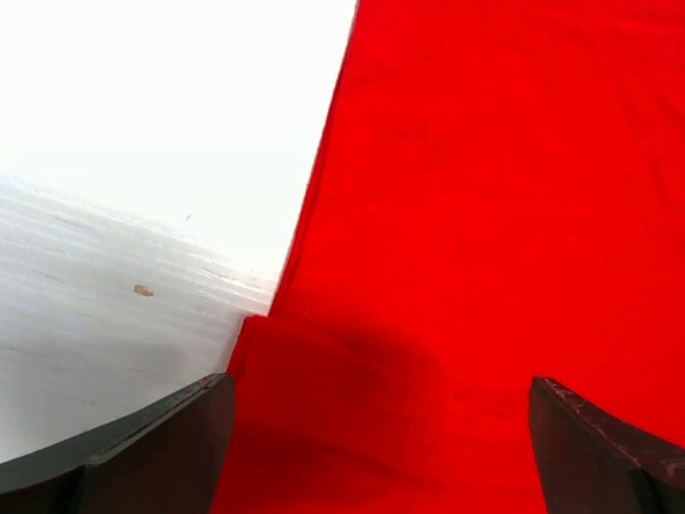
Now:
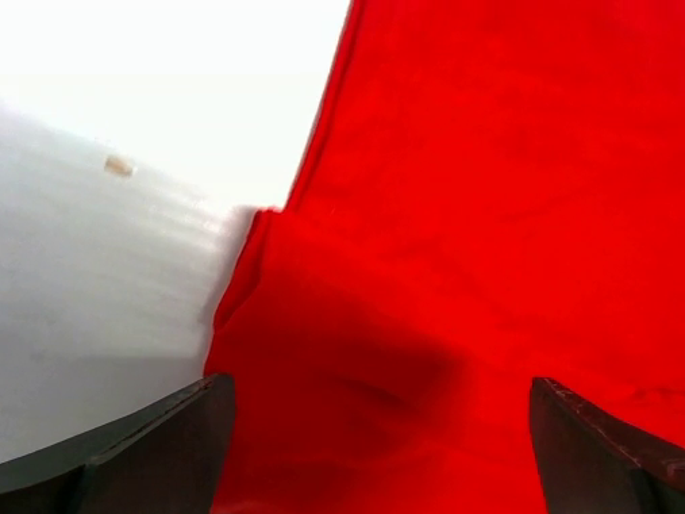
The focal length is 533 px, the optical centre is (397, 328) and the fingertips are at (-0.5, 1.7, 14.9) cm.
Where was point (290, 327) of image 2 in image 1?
[276, 402]
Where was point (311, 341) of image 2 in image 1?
[293, 413]
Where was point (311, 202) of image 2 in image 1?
[290, 307]
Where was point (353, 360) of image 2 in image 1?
[330, 427]
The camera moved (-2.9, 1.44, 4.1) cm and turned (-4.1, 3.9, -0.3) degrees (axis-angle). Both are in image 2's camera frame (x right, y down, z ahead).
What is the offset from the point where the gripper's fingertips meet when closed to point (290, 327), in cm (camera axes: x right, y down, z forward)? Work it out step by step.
In image 1: (276, 402)
Lens distortion: small
Corrected for the turn = (276, 402) rotated by (4.1, -3.9, 0.3) degrees = (238, 364)
Disparity in x = 238 - 290 = -52 px
Pixels from centre = 238 - 397 = -159 px
Depth = (focal length · move right - pixels from centre · move ahead) / disparity = (533 · (-2.9) - (-159) · 4.1) / (-52) = (-1545.7 - (-651.9)) / (-52) = -893.8 / (-52) = 17.2 cm
Right of the camera = (x - centre x) · depth / focal length = (290 - 397) · 17.2 / 533 = -3.5 cm
Down from the camera = (y - centre y) · depth / focal length = (327 - 328) · 17.2 / 533 = 0.0 cm
From the fingertips = (right, down, depth) - fingertips = (-3.5, 0.0, 17.2) - (-0.5, 1.7, 14.9) = (-3.0, -1.7, 2.3) cm
If I closed now, would that point be between the fingertips? no
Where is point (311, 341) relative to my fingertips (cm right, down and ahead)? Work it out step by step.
In image 1: (293, 413)
Lens distortion: small
Corrected for the turn = (293, 413) rotated by (4.1, -3.9, 0.3) degrees = (256, 375)
Disparity in x = 256 - 311 = -55 px
Pixels from centre = 256 - 397 = -141 px
Depth = (focal length · move right - pixels from centre · move ahead) / disparity = (533 · (-2.9) - (-141) · 4.1) / (-55) = (-1545.7 - (-578.1)) / (-55) = -967.6 / (-55) = 17.6 cm
Right of the camera = (x - centre x) · depth / focal length = (311 - 397) · 17.6 / 533 = -2.8 cm
Down from the camera = (y - centre y) · depth / focal length = (341 - 328) · 17.6 / 533 = 0.4 cm
From the fingertips = (right, down, depth) - fingertips = (-2.8, 0.4, 17.6) - (-0.5, 1.7, 14.9) = (-2.3, -1.3, 2.7) cm
If I closed now, would that point be between the fingertips? no
